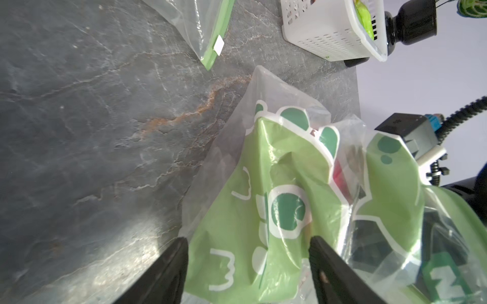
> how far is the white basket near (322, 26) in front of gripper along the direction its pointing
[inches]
8.6 inches
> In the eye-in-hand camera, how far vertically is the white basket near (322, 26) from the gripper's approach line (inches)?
Up by 4.8 inches
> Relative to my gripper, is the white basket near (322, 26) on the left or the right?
Right
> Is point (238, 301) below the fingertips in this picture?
Yes
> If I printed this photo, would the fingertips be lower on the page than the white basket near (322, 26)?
Yes
